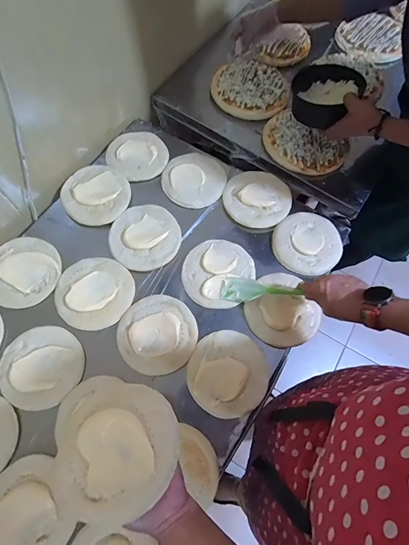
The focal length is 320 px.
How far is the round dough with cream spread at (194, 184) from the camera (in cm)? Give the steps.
Endpoints: (160, 181), (227, 181)
Actual size ≈ 15.7 cm
Size in pixels = 227 − 160 = 67 px
Distance from the camera = focal length × actual size / size in pixels = 320 × 15.7 / 67 = 75.0 cm
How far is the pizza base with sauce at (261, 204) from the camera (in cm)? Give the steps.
Endpoints: (222, 200), (292, 200)
Actual size ≈ 16.0 cm
Size in pixels = 292 − 222 = 70 px
Distance from the camera = focal length × actual size / size in pixels = 320 × 16.0 / 70 = 73.1 cm
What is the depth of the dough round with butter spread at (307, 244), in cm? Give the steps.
Endpoints: (271, 244), (342, 244)
Actual size ≈ 15.4 cm
Size in pixels = 342 − 271 = 71 px
Distance from the camera = focal length × actual size / size in pixels = 320 × 15.4 / 71 = 69.4 cm
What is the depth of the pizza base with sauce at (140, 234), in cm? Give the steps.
Endpoints: (108, 237), (182, 237)
Actual size ≈ 16.0 cm
Size in pixels = 182 − 108 = 74 px
Distance from the camera = focal length × actual size / size in pixels = 320 × 16.0 / 74 = 69.2 cm
